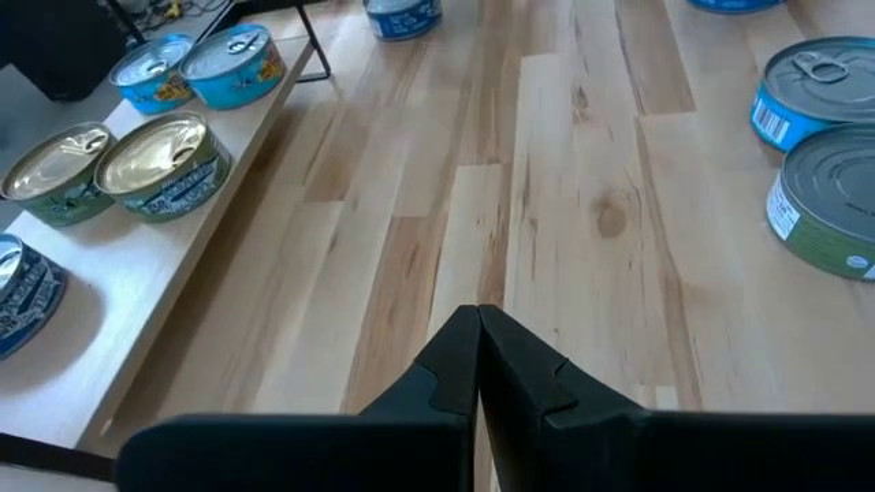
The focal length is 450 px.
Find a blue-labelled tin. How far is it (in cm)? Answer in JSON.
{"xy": [233, 69], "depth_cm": 36.8}
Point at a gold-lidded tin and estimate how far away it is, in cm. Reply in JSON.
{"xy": [166, 166], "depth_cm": 30.4}
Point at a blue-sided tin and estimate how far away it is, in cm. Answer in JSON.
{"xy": [815, 93], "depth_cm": 26.5}
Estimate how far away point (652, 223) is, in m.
0.27
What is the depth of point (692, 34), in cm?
37.5
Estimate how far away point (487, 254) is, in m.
0.29
